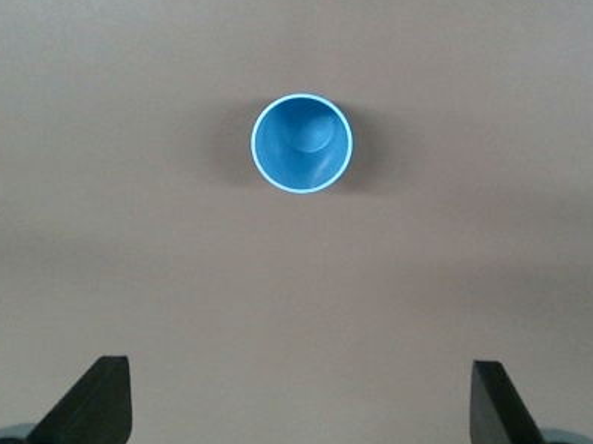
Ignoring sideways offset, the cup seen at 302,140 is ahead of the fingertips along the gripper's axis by 40 cm.
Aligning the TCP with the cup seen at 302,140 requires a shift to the left.
